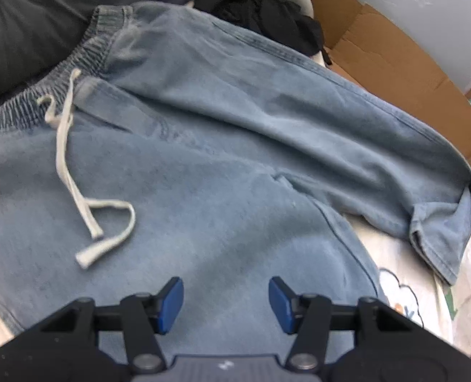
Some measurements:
Q1. Which one is more in the foreground, the denim pants @ [228, 167] or point [105, 338]?
(A) point [105, 338]
(B) the denim pants @ [228, 167]
A1. A

Q2. Taking depth into account, what's the distance between the denim pants @ [228, 167] and point [105, 338]?
(A) 53.3 cm
(B) 87.7 cm
(C) 32.4 cm
(D) 19.7 cm
A2. D

Q3. Estimate the distance between the camera and point [221, 115].
(A) 63.9 cm
(B) 31.1 cm
A3. B

Q4. How far off is point [328, 15] from point [25, 180]?
(A) 111.5 cm
(B) 77.4 cm
A4. B

